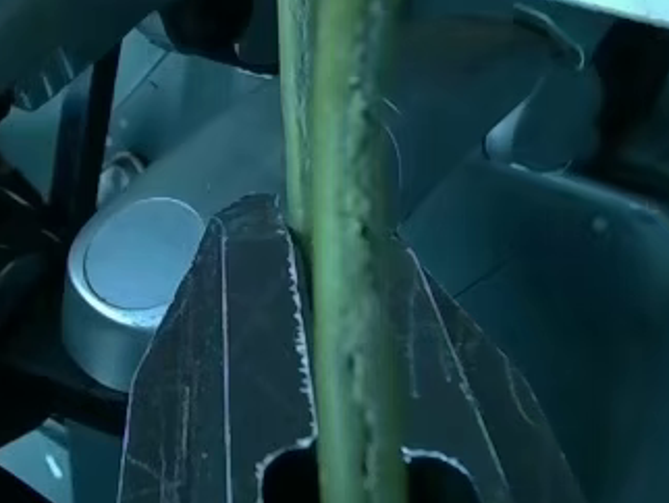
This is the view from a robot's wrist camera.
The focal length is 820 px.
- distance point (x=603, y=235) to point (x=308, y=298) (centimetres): 85.3
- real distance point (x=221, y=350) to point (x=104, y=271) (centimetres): 27.1
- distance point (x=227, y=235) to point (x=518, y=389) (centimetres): 2.9
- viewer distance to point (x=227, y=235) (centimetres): 7.7
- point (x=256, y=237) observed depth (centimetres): 7.6
